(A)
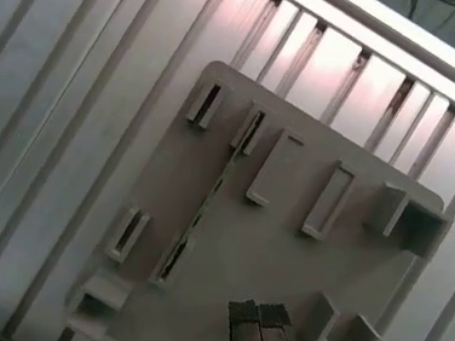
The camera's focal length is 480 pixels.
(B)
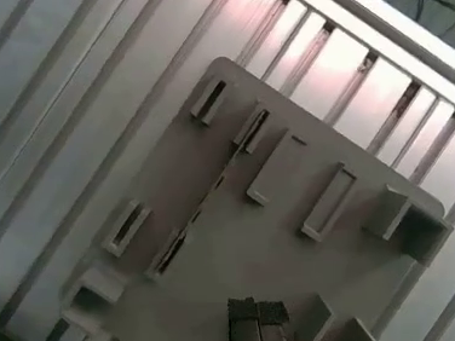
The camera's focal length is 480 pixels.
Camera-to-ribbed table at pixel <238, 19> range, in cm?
35.3 cm
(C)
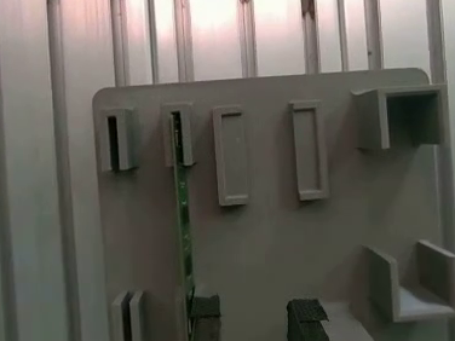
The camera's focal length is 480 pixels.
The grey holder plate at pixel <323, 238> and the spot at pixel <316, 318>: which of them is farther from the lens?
the grey holder plate at pixel <323, 238>
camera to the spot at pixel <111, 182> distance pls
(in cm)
29.1 cm
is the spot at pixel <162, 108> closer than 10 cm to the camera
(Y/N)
N
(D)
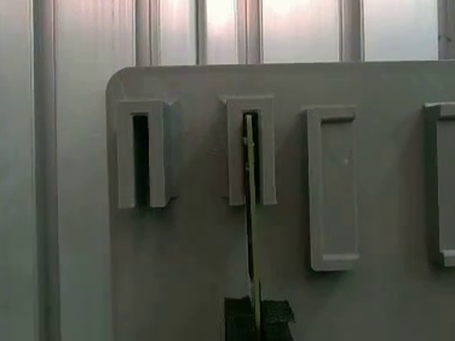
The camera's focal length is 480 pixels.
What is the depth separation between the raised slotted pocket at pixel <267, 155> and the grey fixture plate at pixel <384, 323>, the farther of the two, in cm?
2.6 cm
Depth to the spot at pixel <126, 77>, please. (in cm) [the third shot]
29.9 cm
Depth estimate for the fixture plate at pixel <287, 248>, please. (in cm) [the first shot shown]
35.9 cm
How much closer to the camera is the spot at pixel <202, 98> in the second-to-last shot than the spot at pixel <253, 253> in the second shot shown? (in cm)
7.1 cm
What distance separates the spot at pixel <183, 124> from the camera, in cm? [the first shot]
35.2 cm
